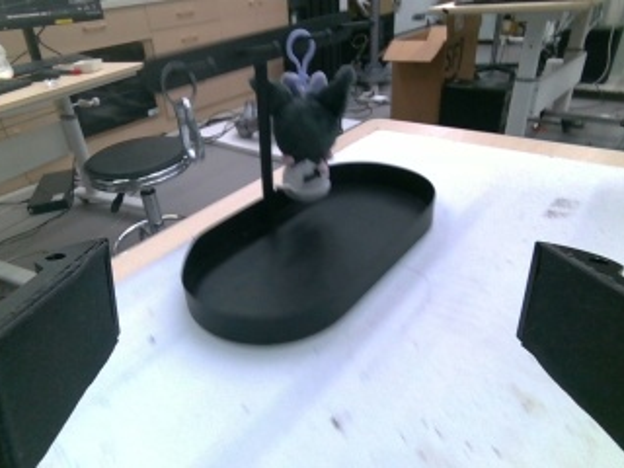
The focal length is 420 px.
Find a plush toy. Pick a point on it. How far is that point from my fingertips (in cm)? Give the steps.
Where the fingertips would meet: pixel (311, 262), depth ≈ 11.4 cm
Plush toy: pixel (307, 108), depth ≈ 38.4 cm
Ahead = object depth − fingertip depth = 38.4 − 11.4 = 27.0 cm
Right of the fingertips ≈ 1.9 cm
Down from the fingertips ≈ -12.2 cm
Distance = √(ahead² + right² + down²) = √(27.0² + 1.9² + (-12.2)²) = 29.7 cm
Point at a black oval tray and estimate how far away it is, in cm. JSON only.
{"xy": [281, 268], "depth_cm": 39.2}
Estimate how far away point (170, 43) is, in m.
2.66
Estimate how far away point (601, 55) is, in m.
2.73
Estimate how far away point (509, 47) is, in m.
3.92
